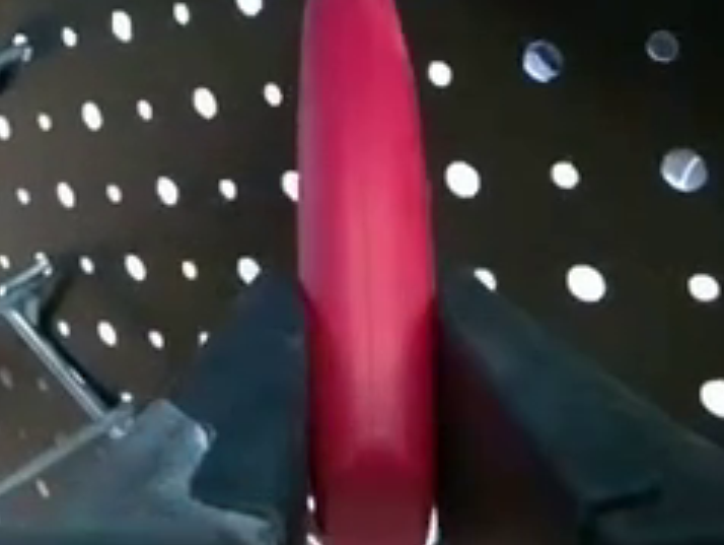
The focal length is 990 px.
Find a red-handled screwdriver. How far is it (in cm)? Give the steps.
Position in the image: (366, 205)
Opposite edges: (299, 282), (433, 277)
Size in pixels = √((433 - 299)² + (282 - 277)²) = 134 px
True size ≈ 1.3 cm
Depth = focal length · true size / size in pixels = 990 · 1.3 / 134 = 9.6 cm
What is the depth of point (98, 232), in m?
0.231
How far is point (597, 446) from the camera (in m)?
0.066
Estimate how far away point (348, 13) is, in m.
0.114
